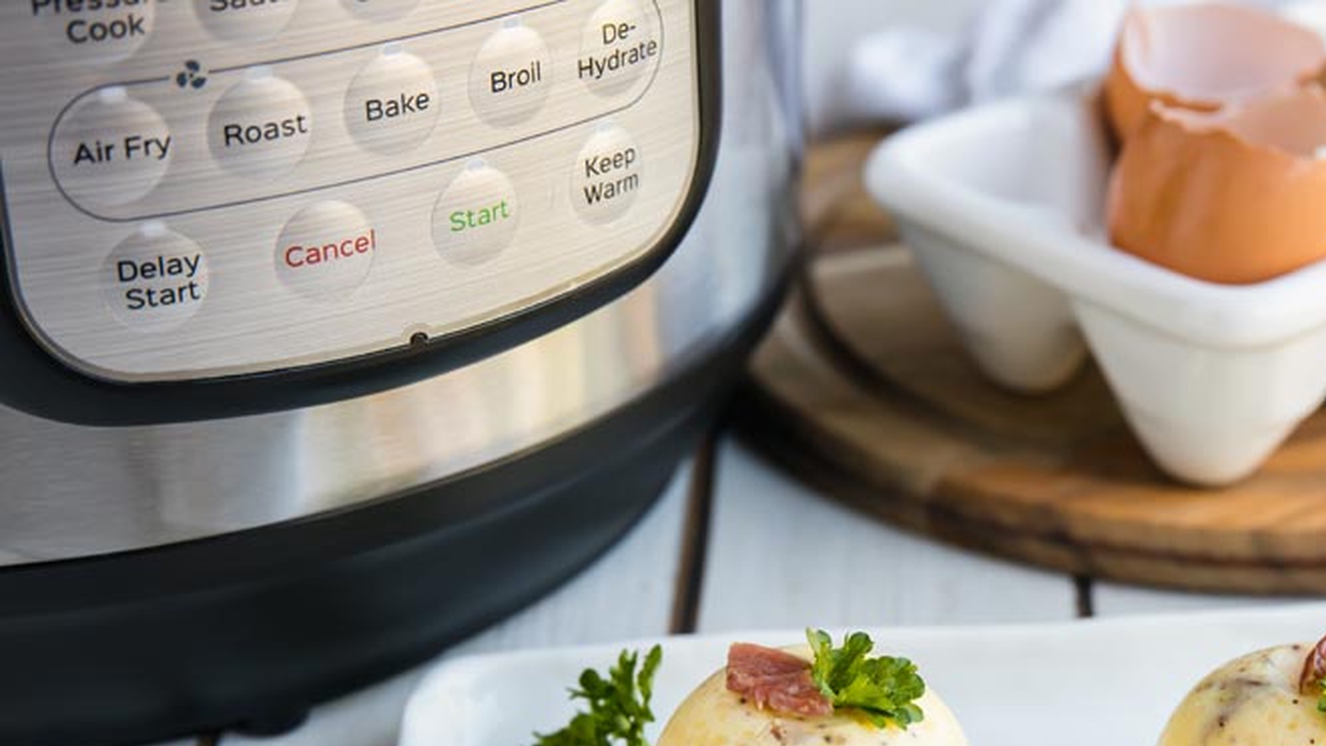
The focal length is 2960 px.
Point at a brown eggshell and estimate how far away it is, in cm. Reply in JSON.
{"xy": [1242, 185], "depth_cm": 50.8}
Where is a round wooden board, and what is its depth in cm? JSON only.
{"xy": [1140, 522], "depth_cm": 52.6}
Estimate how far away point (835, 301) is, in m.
0.608
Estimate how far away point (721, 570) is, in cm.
53.3
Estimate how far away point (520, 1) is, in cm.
41.4
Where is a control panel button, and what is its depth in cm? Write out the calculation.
Position in the image: (109, 149)
Edges: (57, 175), (165, 121)
Apparent size = √((165 − 57)² + (175 − 121)²) = 121 px
Actual size ≈ 1.6 cm
Distance from the camera = focal length × actual size ÷ apparent size = 2960 × 1.6 ÷ 121 = 39.1 cm
